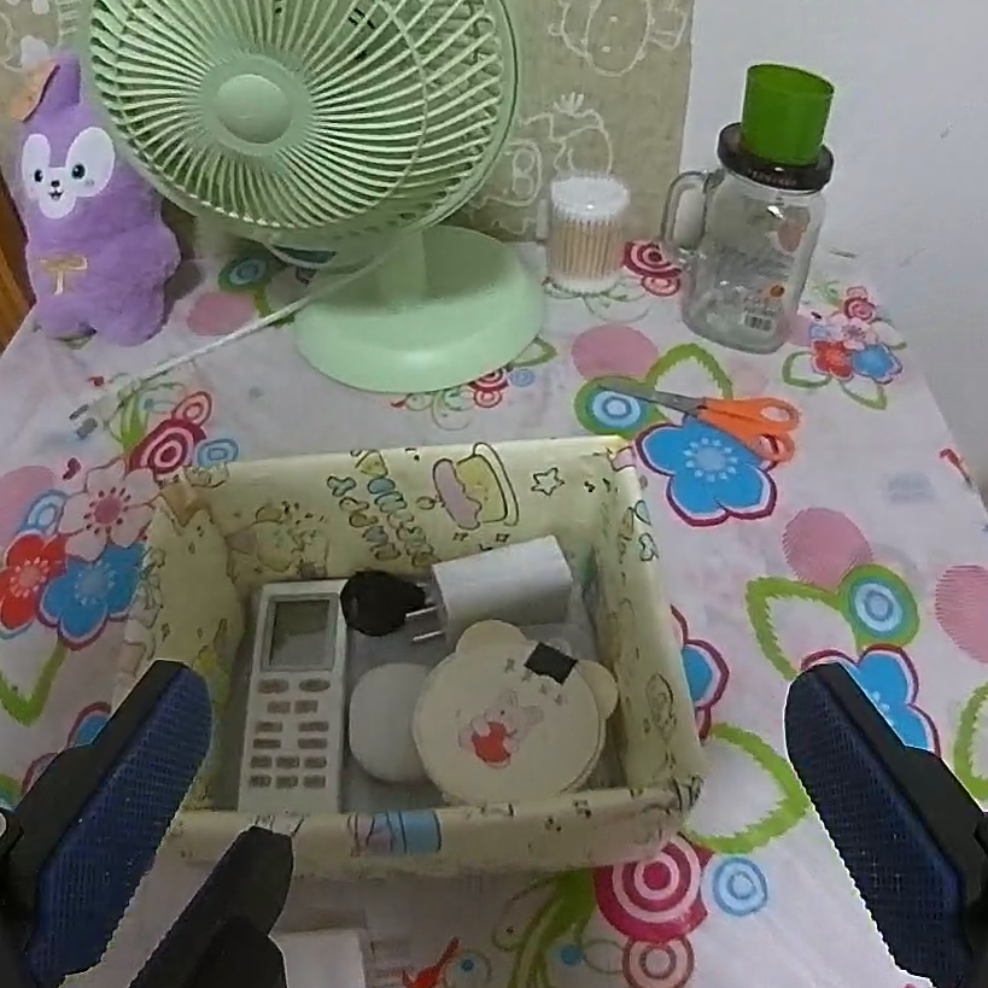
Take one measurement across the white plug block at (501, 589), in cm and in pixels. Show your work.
Actual size ≈ 6.1 cm
Opposite edges: (432, 603), (573, 575)
Size in pixels = √((573 - 432)² + (603 - 575)²) = 144 px
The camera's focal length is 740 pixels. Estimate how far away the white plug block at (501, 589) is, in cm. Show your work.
Depth = focal length · actual size / size in pixels = 740 · 6.1 / 144 = 31.3 cm
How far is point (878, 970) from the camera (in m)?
0.232
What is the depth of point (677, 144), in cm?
51.8
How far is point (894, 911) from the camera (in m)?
0.069
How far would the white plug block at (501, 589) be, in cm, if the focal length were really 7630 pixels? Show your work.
Depth = focal length · actual size / size in pixels = 7630 · 6.1 / 144 = 323.2 cm
